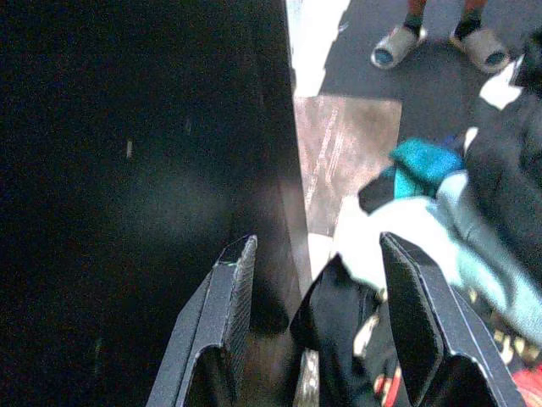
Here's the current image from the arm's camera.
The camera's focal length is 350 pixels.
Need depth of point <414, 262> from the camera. 3.4 inches
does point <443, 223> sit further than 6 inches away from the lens yes
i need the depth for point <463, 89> 38.3 inches
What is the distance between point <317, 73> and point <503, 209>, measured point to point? 39.4 inches
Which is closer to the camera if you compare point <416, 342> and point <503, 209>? point <416, 342>
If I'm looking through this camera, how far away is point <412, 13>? 40.8 inches
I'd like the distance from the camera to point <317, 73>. 43.0 inches
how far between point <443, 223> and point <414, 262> 6.6 inches
